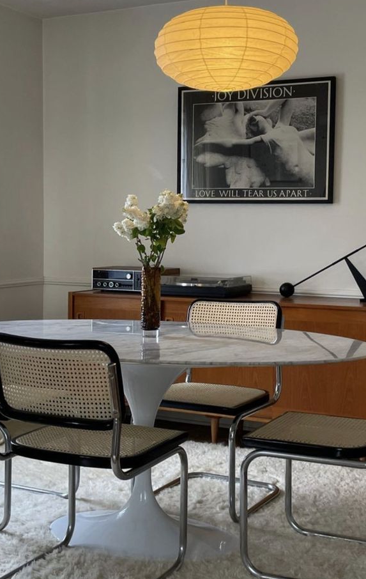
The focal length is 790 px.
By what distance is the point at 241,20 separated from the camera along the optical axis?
2722 mm

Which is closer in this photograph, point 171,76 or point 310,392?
point 171,76

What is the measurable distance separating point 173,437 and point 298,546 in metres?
0.70

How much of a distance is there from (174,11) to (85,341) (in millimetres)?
3148

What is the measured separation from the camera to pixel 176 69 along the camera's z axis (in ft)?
9.74

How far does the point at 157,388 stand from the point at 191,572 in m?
0.65

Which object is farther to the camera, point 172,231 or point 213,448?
point 213,448

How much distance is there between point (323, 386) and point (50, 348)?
6.88ft

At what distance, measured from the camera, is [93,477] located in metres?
3.64

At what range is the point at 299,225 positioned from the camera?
14.8 ft

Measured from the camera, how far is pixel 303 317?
4078mm

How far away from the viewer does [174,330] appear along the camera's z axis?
120 inches

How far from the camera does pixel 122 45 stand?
4952 mm

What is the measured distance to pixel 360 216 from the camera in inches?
171

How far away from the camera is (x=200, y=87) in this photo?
305cm

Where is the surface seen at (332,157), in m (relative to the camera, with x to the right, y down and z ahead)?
(0.83, -0.73, 4.38)

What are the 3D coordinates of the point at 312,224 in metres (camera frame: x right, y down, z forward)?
(0.73, -0.37, 4.48)

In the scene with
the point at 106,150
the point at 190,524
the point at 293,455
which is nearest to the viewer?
the point at 293,455

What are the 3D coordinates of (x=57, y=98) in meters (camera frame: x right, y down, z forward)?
(-0.82, -1.25, 5.19)

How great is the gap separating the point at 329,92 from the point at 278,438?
247 centimetres

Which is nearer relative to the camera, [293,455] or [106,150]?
[293,455]

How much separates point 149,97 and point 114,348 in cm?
284

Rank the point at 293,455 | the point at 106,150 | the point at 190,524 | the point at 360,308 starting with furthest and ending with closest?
the point at 106,150 > the point at 360,308 > the point at 190,524 > the point at 293,455
